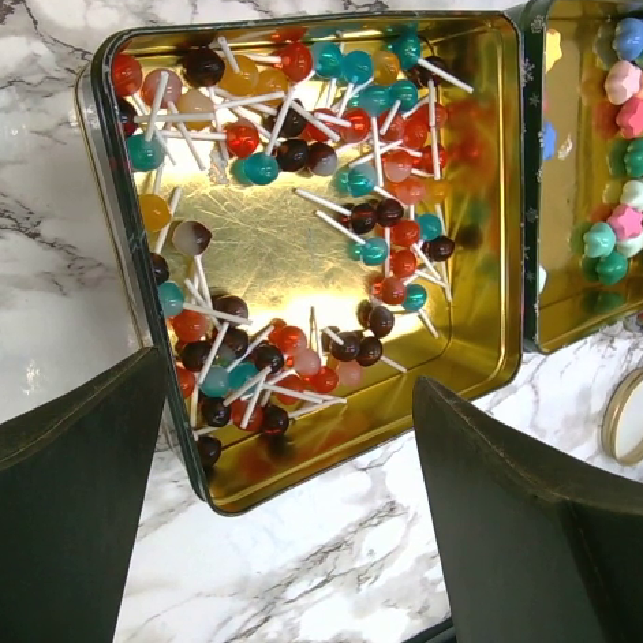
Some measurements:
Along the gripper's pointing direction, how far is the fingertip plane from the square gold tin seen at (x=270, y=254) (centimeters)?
9.6 centimeters.
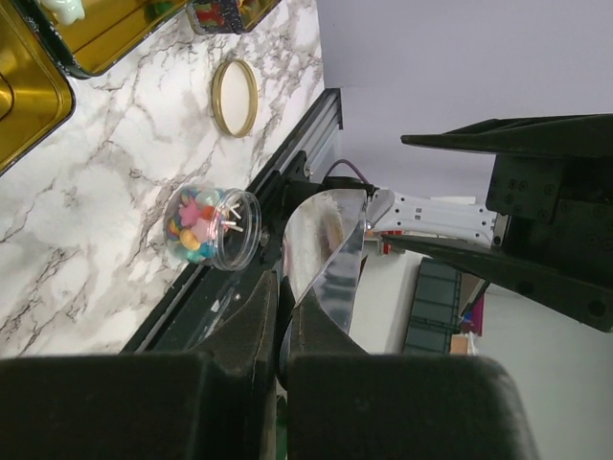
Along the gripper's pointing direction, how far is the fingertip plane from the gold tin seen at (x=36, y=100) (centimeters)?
11.2 centimeters.
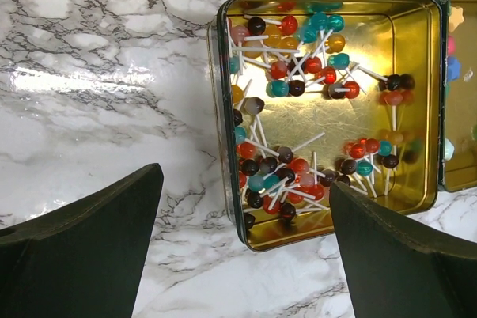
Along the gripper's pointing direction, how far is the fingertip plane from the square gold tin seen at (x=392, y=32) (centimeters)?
17.7 centimeters.
